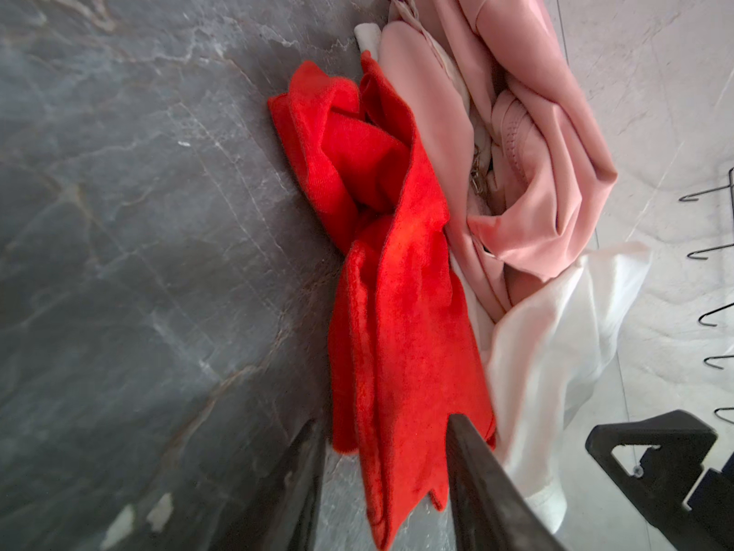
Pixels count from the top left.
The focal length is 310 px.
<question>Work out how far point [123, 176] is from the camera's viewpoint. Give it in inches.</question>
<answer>2.9 in or so.</answer>
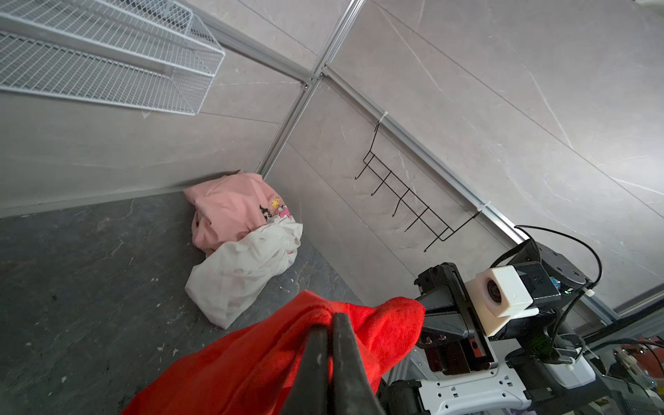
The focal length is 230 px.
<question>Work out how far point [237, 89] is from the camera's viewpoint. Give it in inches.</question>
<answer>24.4 in or so.</answer>
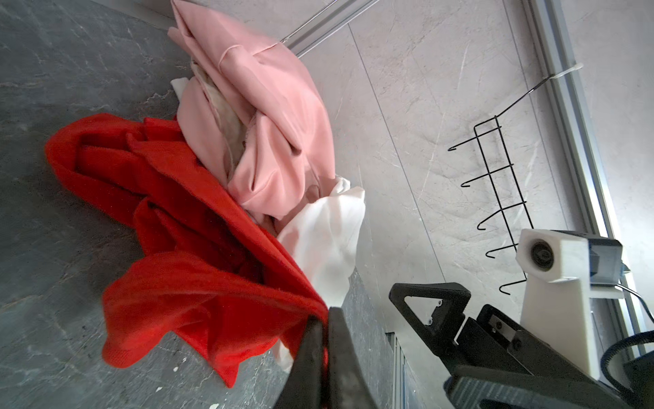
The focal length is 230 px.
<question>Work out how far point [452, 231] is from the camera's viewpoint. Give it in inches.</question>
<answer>20.8 in or so.</answer>
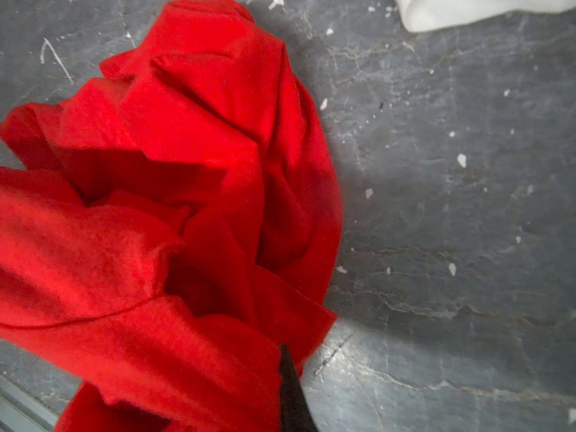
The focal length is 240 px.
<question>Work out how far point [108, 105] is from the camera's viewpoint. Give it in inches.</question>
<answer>6.1 in or so.</answer>
